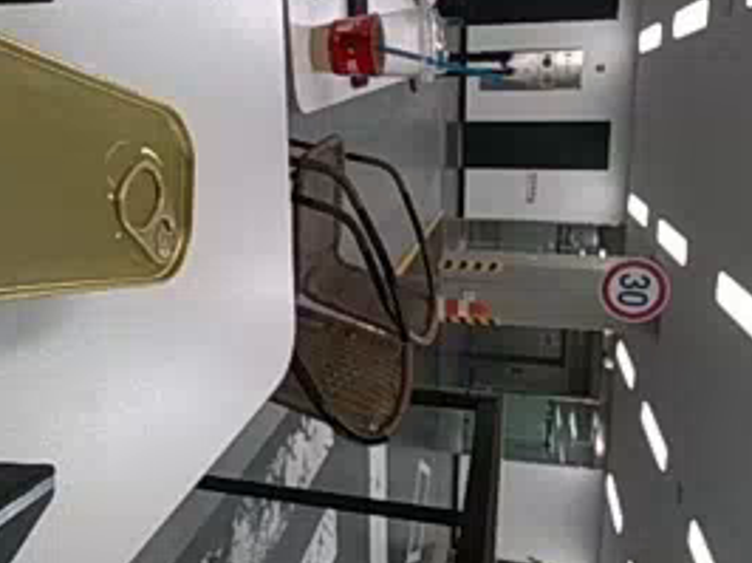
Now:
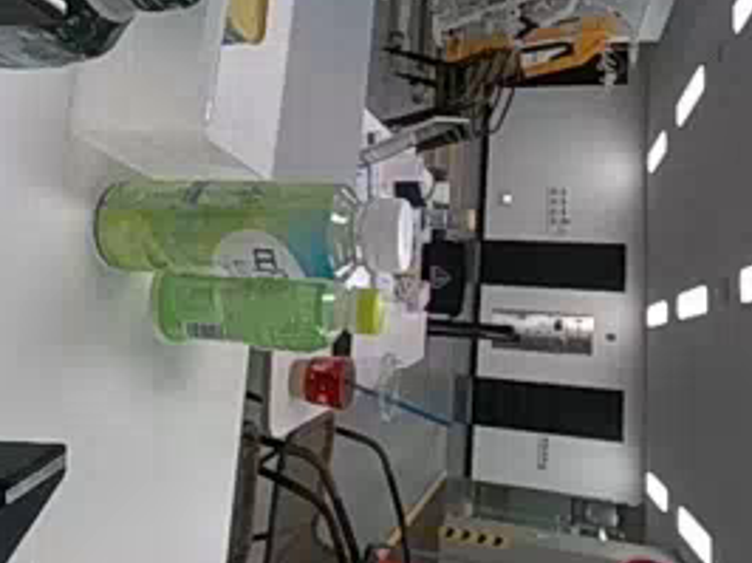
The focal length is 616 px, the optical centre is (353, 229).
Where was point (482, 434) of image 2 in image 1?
[472, 176]
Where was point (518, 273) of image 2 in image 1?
[506, 10]
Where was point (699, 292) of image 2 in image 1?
[699, 6]
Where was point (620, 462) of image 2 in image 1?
[605, 188]
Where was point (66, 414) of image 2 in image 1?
out of view
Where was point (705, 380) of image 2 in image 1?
[696, 97]
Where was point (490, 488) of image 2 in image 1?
[482, 223]
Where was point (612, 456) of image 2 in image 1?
[597, 184]
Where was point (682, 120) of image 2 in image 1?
out of view
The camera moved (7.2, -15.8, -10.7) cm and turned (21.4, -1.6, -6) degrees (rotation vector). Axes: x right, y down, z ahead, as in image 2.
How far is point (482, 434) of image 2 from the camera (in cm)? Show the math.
Match in image 1: (472, 176)
Lens distortion: small
With the camera's turn undone = (472, 176) rotated by (-21.4, 1.6, 6) degrees = (488, 426)
Parallax in y = 426 - 434 = -8 px, too small to triangulate
Estimated depth ~ 925.3 cm
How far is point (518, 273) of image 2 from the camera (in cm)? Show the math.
Match in image 1: (506, 10)
Lens distortion: small
With the camera's turn undone = (506, 10) rotated by (-21.4, 1.6, 6) degrees = (525, 265)
Parallax in y = 265 - 273 = -8 px, too small to triangulate
Estimated depth ~ 946.3 cm
